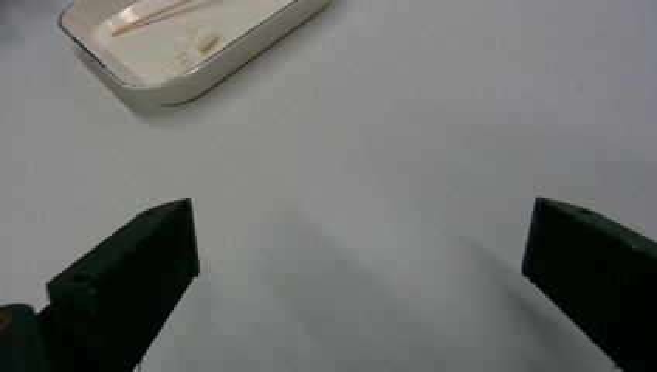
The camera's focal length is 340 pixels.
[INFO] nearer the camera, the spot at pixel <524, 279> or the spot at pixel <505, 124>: The spot at pixel <524, 279>
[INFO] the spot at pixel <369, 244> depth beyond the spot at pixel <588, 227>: 5.1 cm
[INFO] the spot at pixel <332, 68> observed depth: 17.8 cm
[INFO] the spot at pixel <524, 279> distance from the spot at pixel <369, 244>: 5.0 cm
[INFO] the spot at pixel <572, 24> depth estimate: 16.9 cm
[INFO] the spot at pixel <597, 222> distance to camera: 7.0 cm
